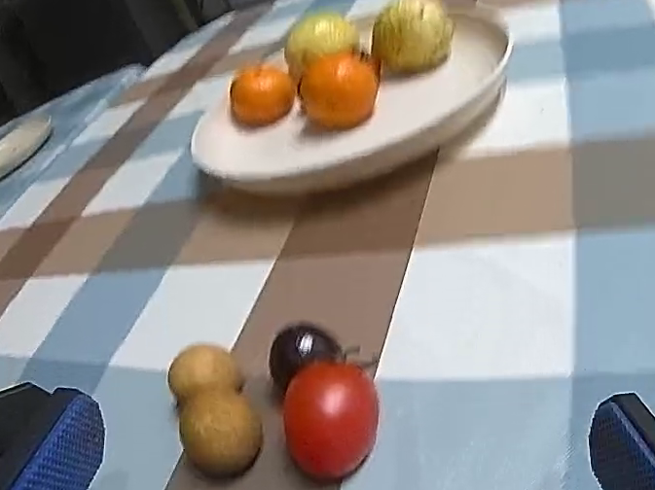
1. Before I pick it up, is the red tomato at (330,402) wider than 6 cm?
no
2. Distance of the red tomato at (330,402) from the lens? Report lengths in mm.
165 mm
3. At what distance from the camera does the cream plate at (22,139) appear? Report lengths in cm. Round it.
99 cm
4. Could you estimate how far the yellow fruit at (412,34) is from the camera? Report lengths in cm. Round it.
34 cm
